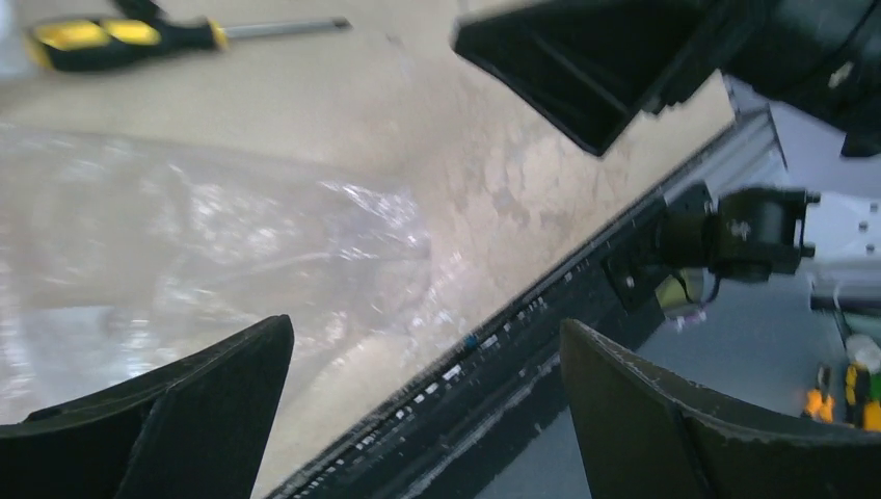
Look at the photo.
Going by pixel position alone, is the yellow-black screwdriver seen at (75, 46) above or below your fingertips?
above
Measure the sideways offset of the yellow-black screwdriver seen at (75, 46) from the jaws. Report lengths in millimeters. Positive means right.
-207
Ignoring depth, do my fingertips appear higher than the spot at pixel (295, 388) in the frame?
yes
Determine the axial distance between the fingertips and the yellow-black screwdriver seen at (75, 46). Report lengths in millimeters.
177
